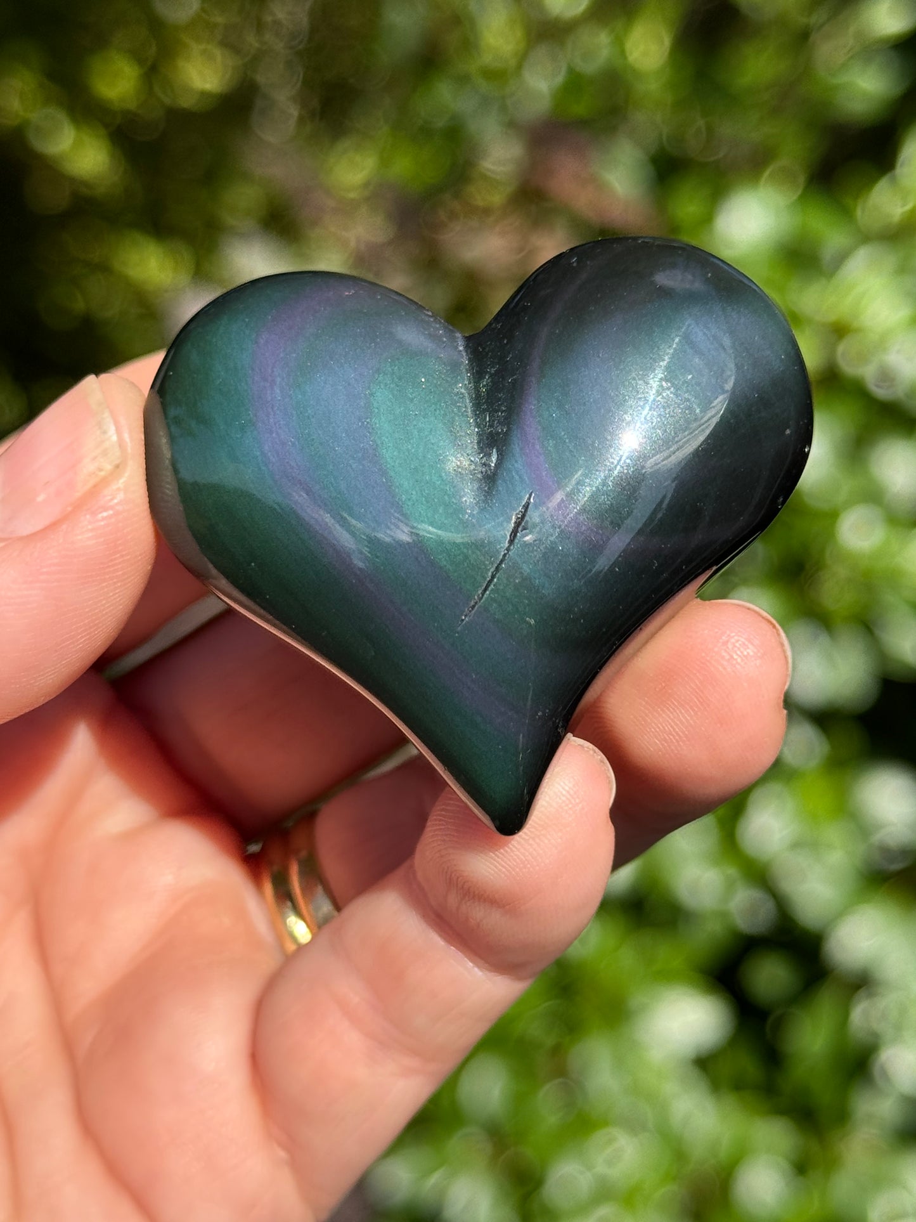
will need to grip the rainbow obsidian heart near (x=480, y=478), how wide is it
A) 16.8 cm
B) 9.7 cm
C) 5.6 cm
C)

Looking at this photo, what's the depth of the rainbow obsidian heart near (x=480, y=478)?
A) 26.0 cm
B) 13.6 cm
B)

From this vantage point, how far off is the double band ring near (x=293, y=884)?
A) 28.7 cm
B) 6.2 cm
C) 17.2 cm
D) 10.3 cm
C)

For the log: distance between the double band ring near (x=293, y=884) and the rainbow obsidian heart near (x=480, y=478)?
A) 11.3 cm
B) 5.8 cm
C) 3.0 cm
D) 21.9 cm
B)

